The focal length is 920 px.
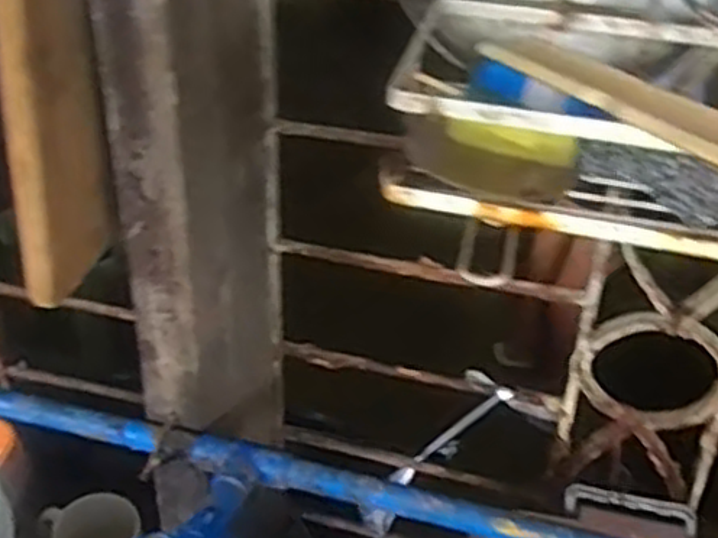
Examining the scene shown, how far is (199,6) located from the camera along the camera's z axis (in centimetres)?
52.0

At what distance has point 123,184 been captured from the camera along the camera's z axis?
1.812 ft

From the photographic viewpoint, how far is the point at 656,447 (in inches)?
30.51

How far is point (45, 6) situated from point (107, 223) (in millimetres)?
156

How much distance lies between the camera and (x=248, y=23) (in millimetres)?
617

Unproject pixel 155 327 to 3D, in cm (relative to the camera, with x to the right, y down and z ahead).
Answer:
(-13.8, 3.9, 61.1)

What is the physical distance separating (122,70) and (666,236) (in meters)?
0.31

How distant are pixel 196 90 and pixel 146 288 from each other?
0.446 ft

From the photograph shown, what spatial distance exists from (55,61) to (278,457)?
31.3 centimetres

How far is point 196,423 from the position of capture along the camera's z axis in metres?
0.66

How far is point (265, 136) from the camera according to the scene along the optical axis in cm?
69.7

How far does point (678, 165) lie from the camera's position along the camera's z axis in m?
0.50

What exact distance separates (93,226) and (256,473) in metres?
0.21

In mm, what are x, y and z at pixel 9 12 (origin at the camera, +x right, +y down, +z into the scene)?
(-171, -126, 434)

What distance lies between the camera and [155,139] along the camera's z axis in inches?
20.83

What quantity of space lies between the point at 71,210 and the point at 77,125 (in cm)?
5.0

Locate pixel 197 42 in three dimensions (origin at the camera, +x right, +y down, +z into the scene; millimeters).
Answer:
(-96, -134, 534)

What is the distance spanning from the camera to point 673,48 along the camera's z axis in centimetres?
61.9
